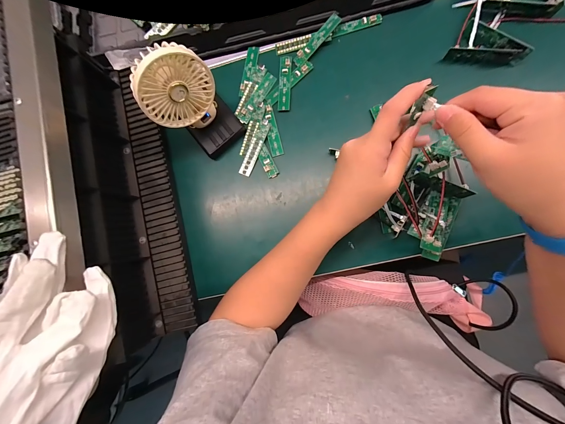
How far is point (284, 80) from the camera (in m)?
0.362
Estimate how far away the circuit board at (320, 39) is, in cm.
35.9
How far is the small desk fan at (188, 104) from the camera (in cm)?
31.1
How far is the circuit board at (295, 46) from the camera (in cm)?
37.1
